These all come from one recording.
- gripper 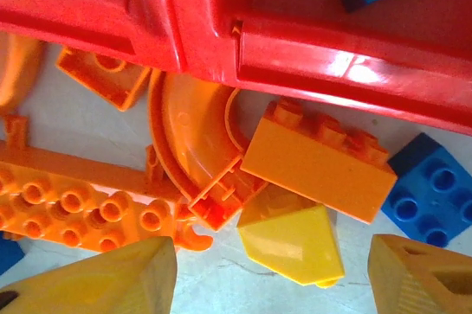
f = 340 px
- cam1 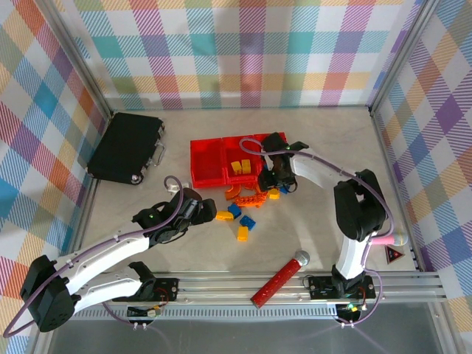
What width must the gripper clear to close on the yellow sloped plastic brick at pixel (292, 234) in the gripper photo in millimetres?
38 mm
